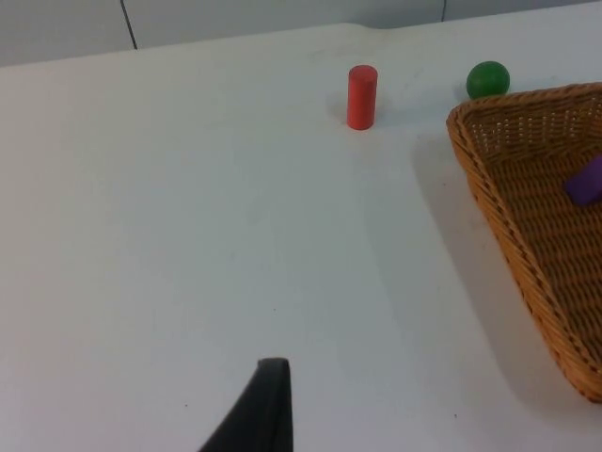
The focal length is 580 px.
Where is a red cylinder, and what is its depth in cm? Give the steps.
Pixel: (362, 75)
Endpoints: (359, 129), (364, 65)
Span in pixels = sqrt((364 - 359)^2 + (129 - 65)^2) = 64 px
Real span ≈ 6.7 cm
Distance from the camera = focal length * real span / span in pixels = 580 * 6.7 / 64 = 60.7 cm
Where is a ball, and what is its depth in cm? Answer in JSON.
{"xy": [487, 79], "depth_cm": 62.5}
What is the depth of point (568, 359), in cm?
38.5
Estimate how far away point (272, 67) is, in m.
0.725
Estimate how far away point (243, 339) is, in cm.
46.4
